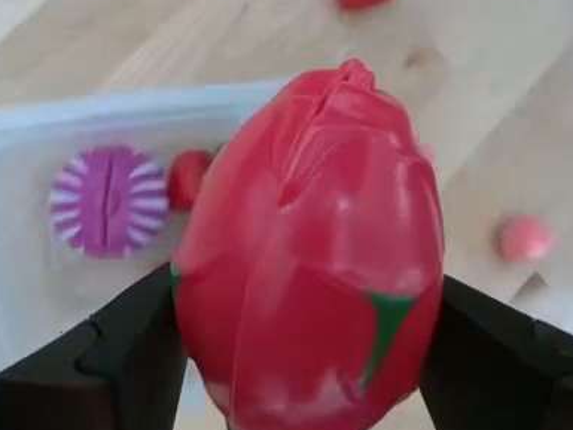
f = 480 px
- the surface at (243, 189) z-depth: 7.7 cm
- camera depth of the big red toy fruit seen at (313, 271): 7.1 cm
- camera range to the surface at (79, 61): 24.4 cm
